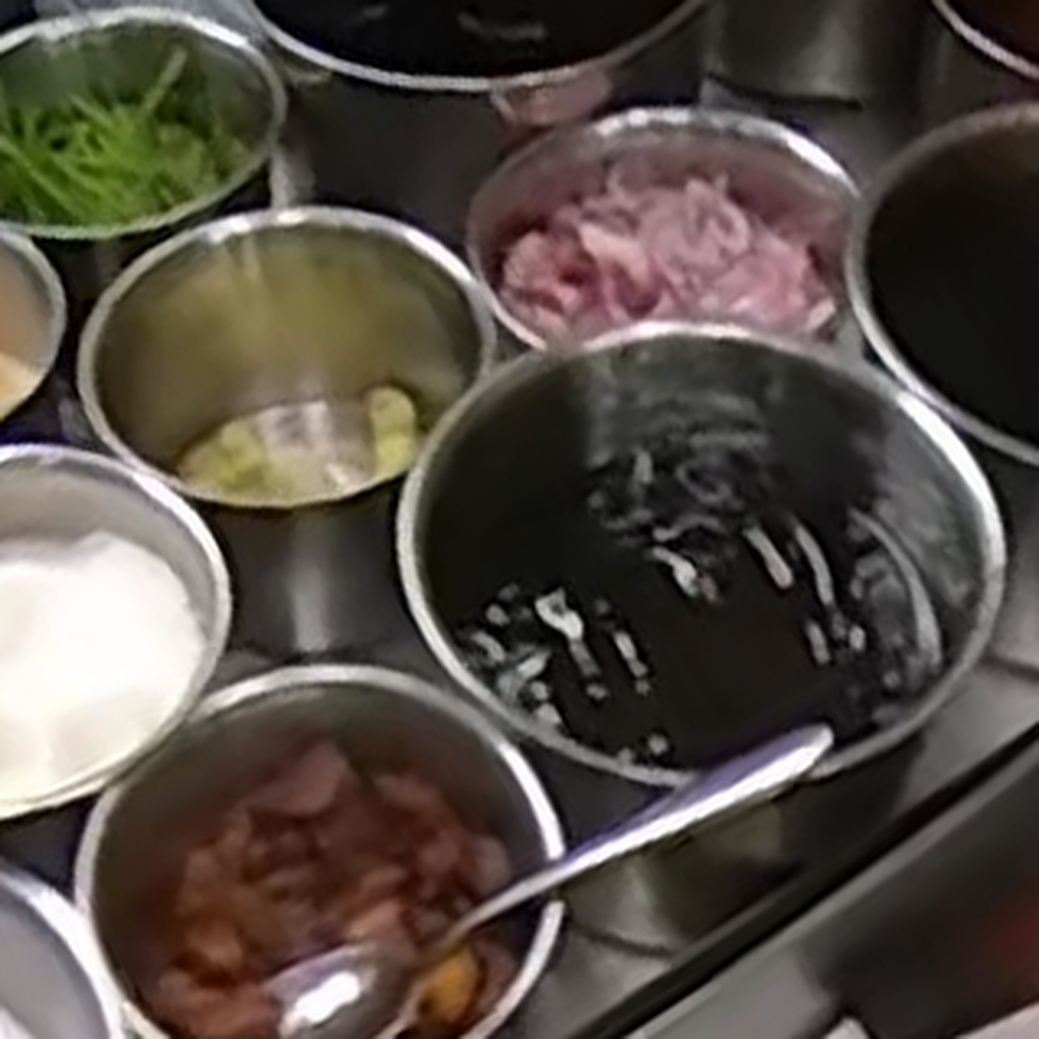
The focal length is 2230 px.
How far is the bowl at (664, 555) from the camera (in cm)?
62.1
